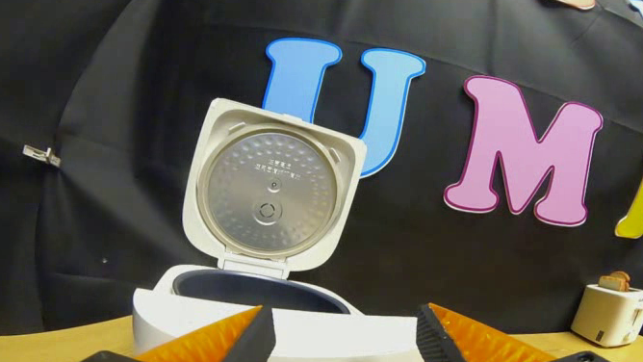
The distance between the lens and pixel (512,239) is 53 centimeters.
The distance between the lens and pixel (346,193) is 46 centimeters.
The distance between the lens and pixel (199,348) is 10 centimeters.
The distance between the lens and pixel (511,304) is 55 centimeters.
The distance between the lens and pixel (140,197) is 66 centimeters.
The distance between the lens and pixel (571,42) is 48 centimeters.
